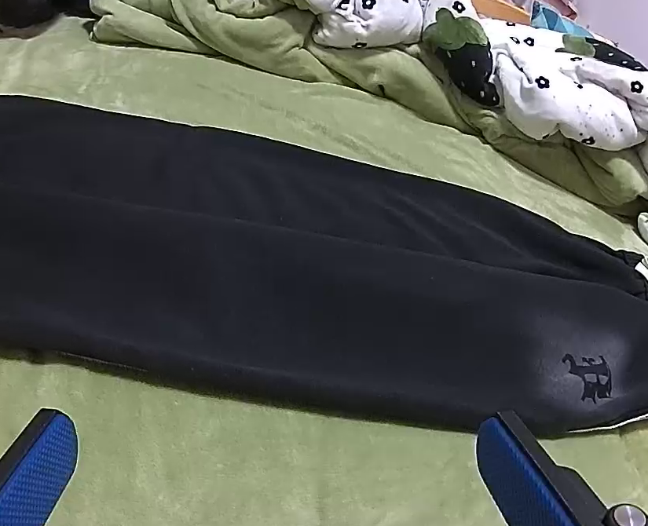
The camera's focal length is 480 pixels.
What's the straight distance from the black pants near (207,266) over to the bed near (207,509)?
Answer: Approx. 7.1 inches.
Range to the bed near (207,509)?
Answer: Approx. 9.4 inches.
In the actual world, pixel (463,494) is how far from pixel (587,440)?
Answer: Approx. 6.4 inches.
